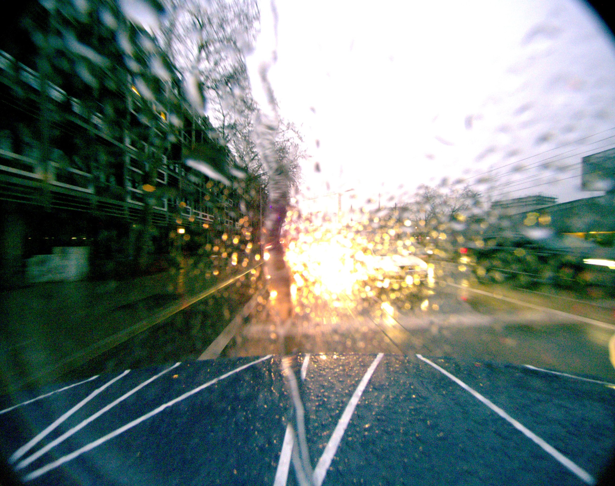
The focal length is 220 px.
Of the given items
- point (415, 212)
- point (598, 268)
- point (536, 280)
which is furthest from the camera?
point (415, 212)

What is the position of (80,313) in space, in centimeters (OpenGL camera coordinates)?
(-526, -157, -498)

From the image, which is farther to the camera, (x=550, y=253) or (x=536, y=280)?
(x=550, y=253)

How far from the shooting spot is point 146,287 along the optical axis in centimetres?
781

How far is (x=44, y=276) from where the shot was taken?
7.83 meters

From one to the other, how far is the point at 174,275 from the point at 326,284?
766cm

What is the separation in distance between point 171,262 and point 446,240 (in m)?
69.7

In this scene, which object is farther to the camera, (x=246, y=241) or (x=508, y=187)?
(x=246, y=241)

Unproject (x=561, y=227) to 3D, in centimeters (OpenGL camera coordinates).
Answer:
(3996, 279, -3408)

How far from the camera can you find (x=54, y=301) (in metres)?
5.94

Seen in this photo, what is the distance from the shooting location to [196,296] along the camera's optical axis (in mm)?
6594

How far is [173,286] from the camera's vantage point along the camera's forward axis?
313 inches

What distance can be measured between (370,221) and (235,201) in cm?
3087

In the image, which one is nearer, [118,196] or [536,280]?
[536,280]

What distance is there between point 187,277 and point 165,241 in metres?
21.0

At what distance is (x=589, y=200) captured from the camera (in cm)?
2730

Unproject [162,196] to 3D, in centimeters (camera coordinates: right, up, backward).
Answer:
(-1452, 482, -2142)

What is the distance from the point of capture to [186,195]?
2634cm

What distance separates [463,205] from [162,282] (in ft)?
289

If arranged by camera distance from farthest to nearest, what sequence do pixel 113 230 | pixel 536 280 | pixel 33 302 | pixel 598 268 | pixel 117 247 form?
pixel 117 247
pixel 113 230
pixel 536 280
pixel 33 302
pixel 598 268

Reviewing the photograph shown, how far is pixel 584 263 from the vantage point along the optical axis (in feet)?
18.2

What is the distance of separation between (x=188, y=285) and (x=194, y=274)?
3100mm

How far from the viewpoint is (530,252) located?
21.8 feet
